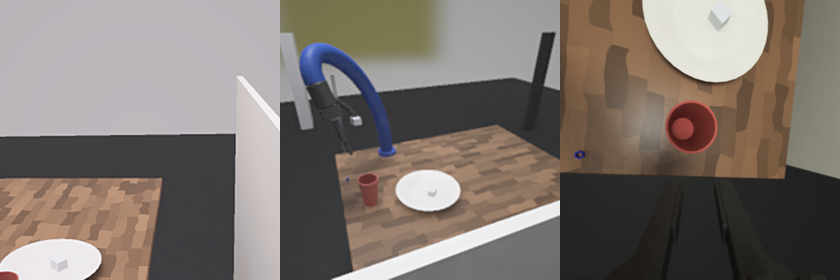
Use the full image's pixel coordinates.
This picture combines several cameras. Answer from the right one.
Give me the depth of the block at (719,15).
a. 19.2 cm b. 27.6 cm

b

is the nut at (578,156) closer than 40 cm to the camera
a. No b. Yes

b

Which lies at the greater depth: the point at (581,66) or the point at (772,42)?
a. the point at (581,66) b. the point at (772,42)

b

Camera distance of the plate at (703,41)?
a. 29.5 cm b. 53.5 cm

a

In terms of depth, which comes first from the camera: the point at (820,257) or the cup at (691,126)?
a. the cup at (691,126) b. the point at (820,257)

a

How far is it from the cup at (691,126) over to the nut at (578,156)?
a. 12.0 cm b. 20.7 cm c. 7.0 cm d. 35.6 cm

b

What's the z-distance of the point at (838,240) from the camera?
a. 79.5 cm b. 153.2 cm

b

